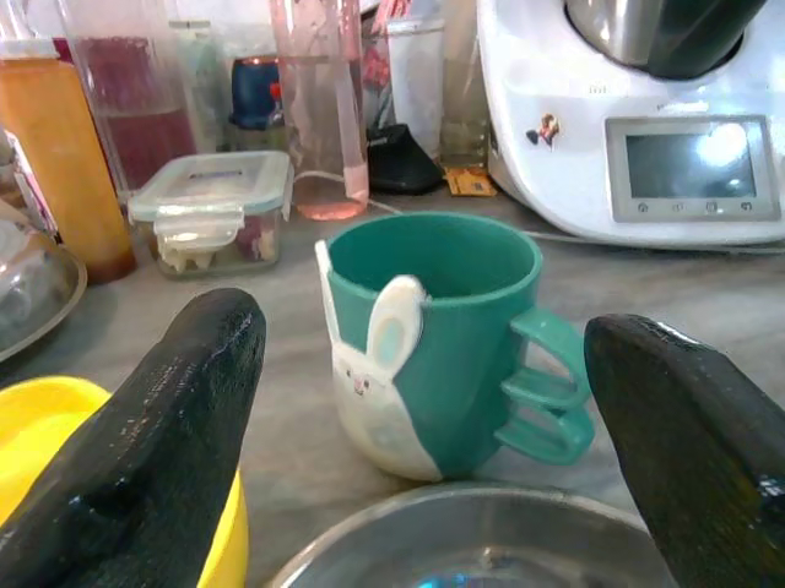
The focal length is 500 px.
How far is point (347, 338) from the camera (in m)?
0.173
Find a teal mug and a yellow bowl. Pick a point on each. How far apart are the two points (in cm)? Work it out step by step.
Teal mug: at (443, 409), depth: about 16.9 cm
Yellow bowl: at (44, 409), depth: about 17.7 cm
Offset in the image plane: about 14.3 cm
Depth offset = 17.7 - 16.9 = 0.8 cm
Straight-line distance = sqrt(offset in the image plane^2 + depth offset^2) = sqrt(14.3^2 + 0.8^2) = 14.3 cm
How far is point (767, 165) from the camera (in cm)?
36.3
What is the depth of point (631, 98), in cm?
38.2
